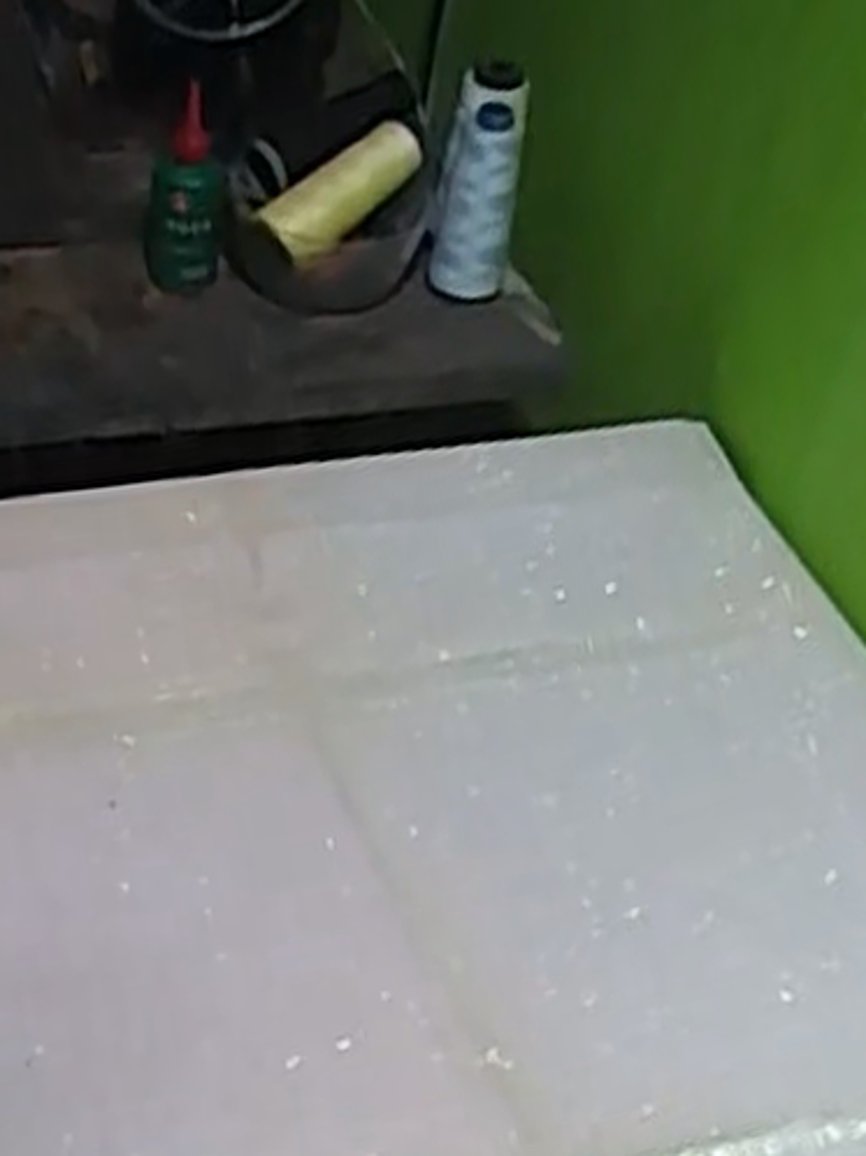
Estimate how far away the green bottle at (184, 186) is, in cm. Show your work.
Edge pixels: (191, 80), (182, 294)
True size ≈ 12.6 cm
Apparent size = √((191 - 182)² + (294 - 80)²) = 214 px
Focal length ≈ 1700 px
Depth = focal length × true size / apparent size = 1700 × 12.6 / 214 = 100.1 cm
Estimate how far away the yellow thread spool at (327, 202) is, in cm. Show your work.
Edge pixels: (277, 243), (419, 138)
True size ≈ 10.4 cm
Apparent size = √((419 - 277)² + (243 - 138)²) = 177 px
Depth = focal length × true size / apparent size = 1700 × 10.4 / 177 = 99.9 cm
